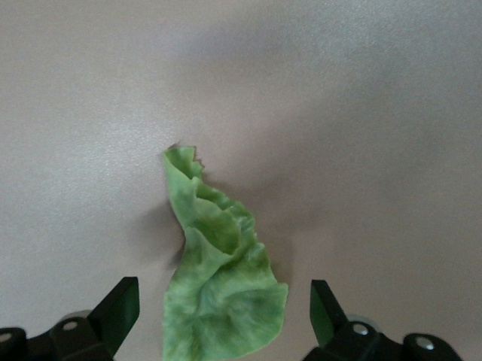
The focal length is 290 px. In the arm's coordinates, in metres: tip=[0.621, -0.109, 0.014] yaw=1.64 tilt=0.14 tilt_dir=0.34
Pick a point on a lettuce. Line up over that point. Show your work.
Lettuce: at (221, 282)
Spot straight below the gripper: (225, 290)
Offset right in the image ≈ -0.002 m
Offset up in the image ≈ 0.004 m
Image right, in the arm's axes = (cos(yaw), sin(yaw)) = (cos(1.64), sin(1.64)) = (-0.069, 0.998)
Image up, in the arm's axes = (-sin(yaw), cos(yaw)) = (-0.998, -0.069)
Move = offset right × image right + offset up × image up = -0.002 × (-0.069, 0.998) + 0.004 × (-0.998, -0.069) = (-0.004, -0.002) m
New position = tip + move = (0.621, -0.109) + (-0.004, -0.002) = (0.617, -0.111) m
Length of the move = √((-0.004)² + (-0.002)²) = 0.004 m
Lined up before the move (within 0.02 m)? 0.004 < 0.02, so yes
